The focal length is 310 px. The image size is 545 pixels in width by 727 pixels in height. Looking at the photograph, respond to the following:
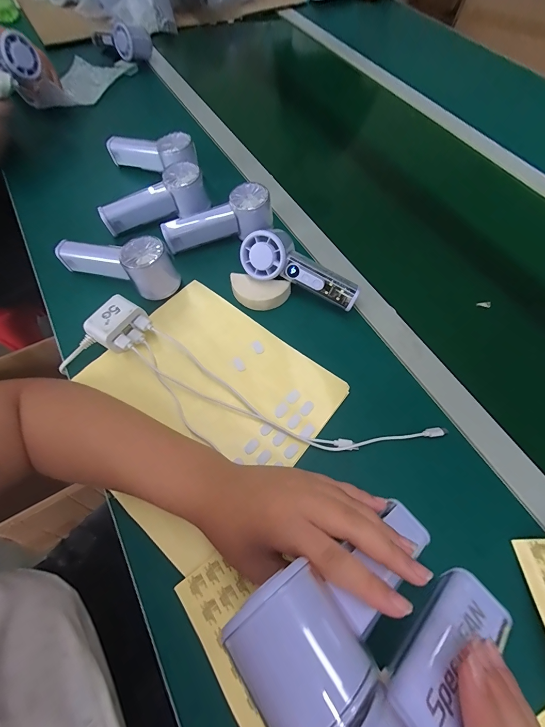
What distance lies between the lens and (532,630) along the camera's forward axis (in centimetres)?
25.9

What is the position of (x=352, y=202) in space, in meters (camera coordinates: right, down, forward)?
(0.234, -0.473, 0.913)

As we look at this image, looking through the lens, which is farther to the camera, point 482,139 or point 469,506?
point 482,139

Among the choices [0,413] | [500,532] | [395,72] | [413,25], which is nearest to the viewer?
[0,413]

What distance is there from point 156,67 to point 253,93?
2.248 feet

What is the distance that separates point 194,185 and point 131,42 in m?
0.481

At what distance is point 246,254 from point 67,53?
0.771 m

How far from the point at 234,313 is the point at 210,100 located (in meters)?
1.113

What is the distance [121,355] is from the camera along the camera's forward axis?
14.75 inches

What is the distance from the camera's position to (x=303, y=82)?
1.273 m

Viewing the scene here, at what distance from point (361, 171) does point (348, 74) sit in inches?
30.45

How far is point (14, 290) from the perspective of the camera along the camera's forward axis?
2.592 feet

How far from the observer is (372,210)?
0.922 meters

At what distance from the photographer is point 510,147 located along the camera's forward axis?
1109 mm

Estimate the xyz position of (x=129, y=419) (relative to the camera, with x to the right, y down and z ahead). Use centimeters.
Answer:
(-13.3, 5.2, 29.1)

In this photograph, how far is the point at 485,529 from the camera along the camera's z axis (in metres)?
0.300

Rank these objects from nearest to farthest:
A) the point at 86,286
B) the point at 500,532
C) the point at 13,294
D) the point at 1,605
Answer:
the point at 1,605
the point at 500,532
the point at 86,286
the point at 13,294

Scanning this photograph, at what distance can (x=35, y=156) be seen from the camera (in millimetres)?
576

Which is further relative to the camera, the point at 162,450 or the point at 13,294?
the point at 13,294

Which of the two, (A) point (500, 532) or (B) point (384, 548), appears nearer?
(B) point (384, 548)

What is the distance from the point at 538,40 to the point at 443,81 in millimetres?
662

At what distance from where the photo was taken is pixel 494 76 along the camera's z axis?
100.3cm

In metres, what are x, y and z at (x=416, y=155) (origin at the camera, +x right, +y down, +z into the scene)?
(0.375, -0.542, 0.812)
